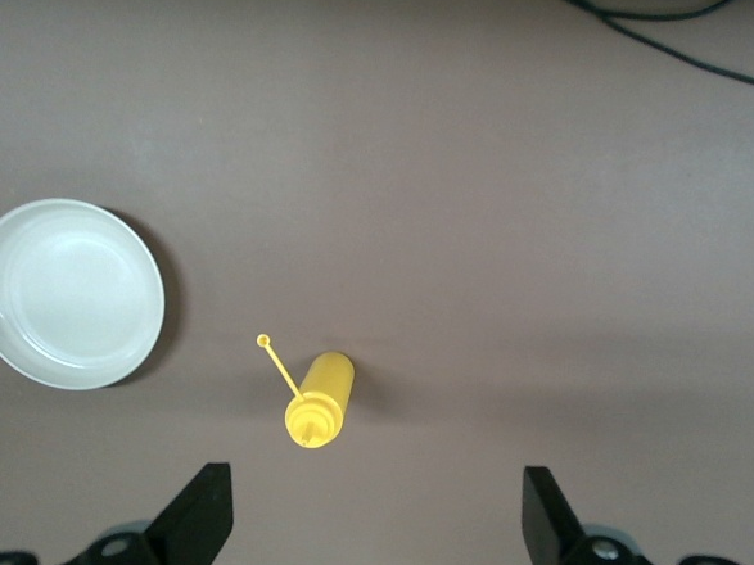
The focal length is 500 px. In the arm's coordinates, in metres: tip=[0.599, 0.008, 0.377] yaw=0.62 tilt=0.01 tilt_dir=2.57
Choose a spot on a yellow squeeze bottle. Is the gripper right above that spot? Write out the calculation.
Yellow squeeze bottle: pixel (315, 412)
Where the gripper would land: (402, 315)
Error right in the picture ≈ -0.068 m
Error up in the picture ≈ -0.058 m
Picture right, in the arm's axes = (cos(yaw), sin(yaw)) = (cos(0.62), sin(0.62)) = (0.814, 0.581)
Picture up, in the arm's axes = (-sin(yaw), cos(yaw)) = (-0.581, 0.814)
Move = error right · picture right + error up · picture up = -0.068 · (0.814, 0.581) + (-0.058) · (-0.581, 0.814) = (-0.022, -0.087) m
New position = tip + move = (0.599, 0.008) + (-0.022, -0.087) = (0.577, -0.079) m
Length of the move = √((-0.022)² + (-0.087)²) = 0.090 m
Lined up (within 0.02 m)? 0.090 ≥ 0.02, so no
